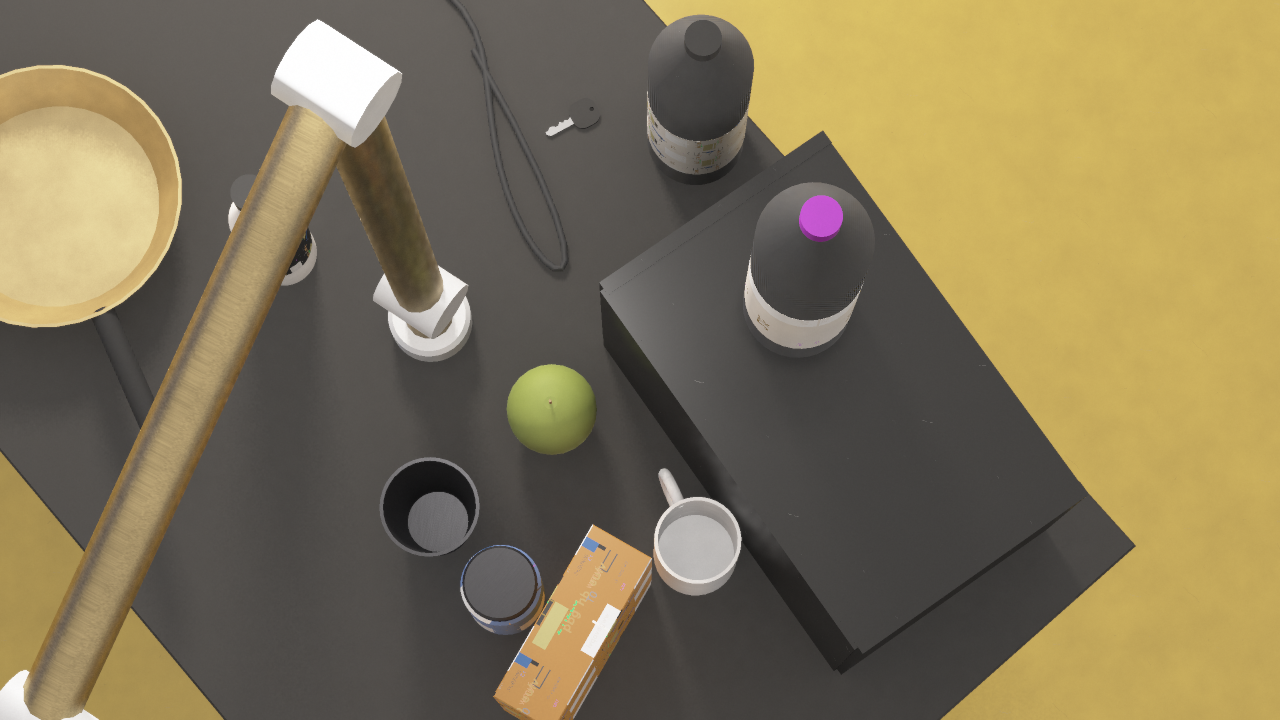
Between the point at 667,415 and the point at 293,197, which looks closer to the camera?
the point at 293,197

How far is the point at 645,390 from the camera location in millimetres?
2423

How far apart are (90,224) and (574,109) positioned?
0.449m

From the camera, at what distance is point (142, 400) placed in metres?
2.434

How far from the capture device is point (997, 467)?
2.244m

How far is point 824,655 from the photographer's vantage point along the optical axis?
2.442m

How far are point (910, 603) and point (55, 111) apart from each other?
913mm

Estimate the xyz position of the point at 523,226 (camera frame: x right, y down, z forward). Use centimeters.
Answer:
(-10.5, -12.0, 251.9)

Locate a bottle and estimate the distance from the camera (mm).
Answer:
(807, 268), 2005 mm

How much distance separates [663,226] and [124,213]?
48.7 centimetres

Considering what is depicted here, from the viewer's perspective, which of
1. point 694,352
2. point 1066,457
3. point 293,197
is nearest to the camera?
point 293,197

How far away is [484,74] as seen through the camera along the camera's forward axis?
8.349ft

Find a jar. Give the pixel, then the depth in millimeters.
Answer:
(502, 589), 2347 millimeters

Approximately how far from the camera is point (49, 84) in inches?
99.22

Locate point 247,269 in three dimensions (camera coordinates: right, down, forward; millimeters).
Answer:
(-245, -57, 1747)

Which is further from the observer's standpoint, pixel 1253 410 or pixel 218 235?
pixel 1253 410

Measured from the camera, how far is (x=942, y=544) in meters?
2.232

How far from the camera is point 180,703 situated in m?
3.045

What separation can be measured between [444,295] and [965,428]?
1.484ft
